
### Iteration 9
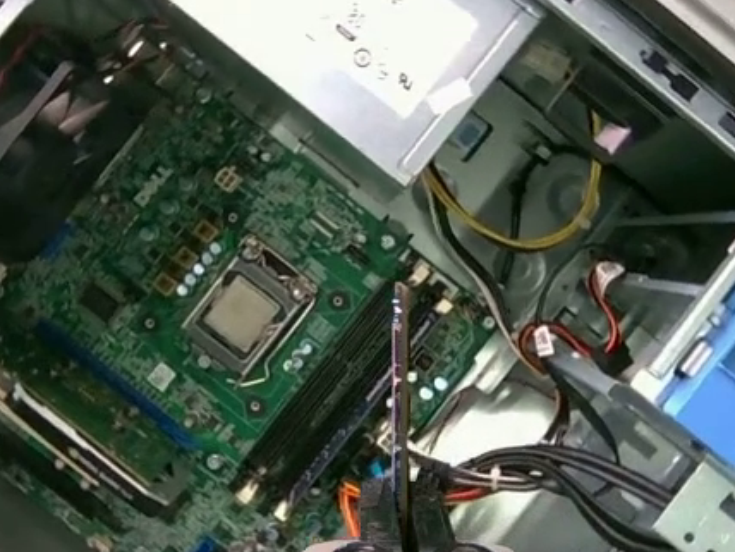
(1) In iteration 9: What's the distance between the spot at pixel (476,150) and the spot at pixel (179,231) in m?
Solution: 0.175 m.
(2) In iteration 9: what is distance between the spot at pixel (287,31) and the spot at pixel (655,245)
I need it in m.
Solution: 0.206 m.

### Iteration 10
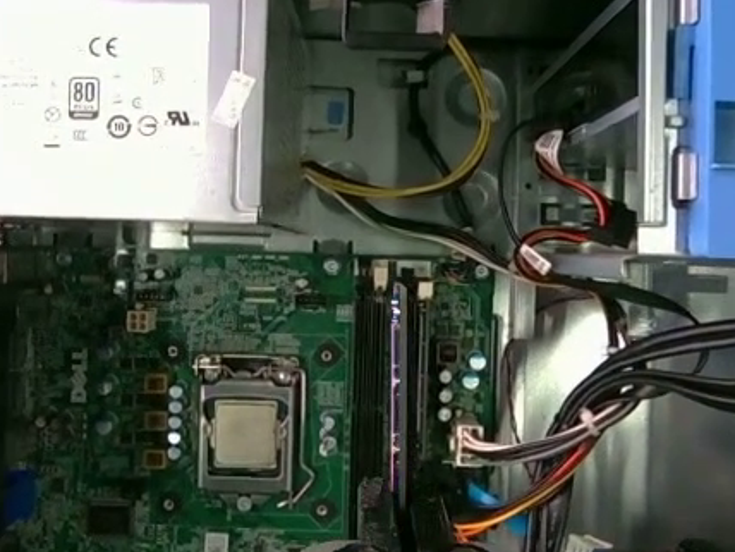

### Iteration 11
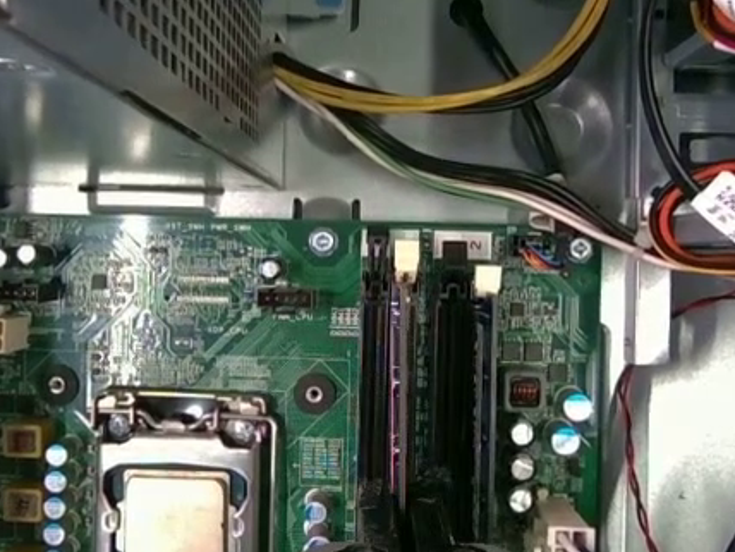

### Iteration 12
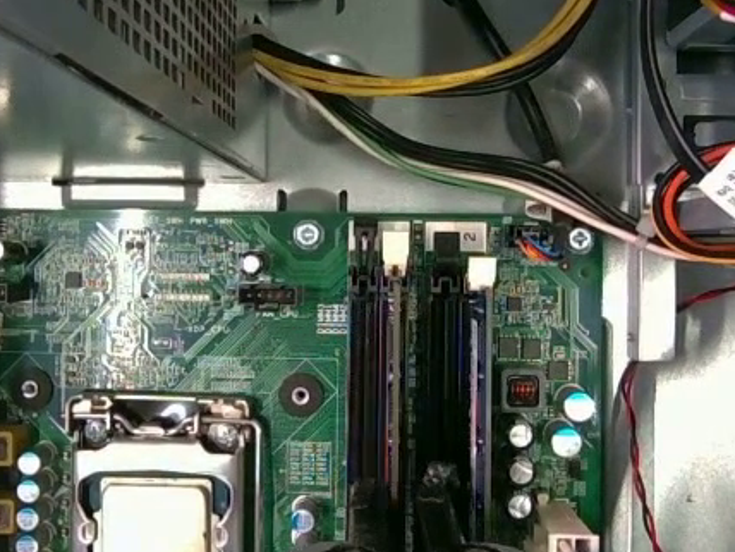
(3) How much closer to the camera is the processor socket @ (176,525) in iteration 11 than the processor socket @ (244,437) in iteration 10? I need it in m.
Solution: 0.137 m.
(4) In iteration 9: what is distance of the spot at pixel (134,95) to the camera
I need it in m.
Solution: 0.318 m.
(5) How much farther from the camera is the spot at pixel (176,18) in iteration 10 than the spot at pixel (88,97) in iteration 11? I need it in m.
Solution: 0.108 m.
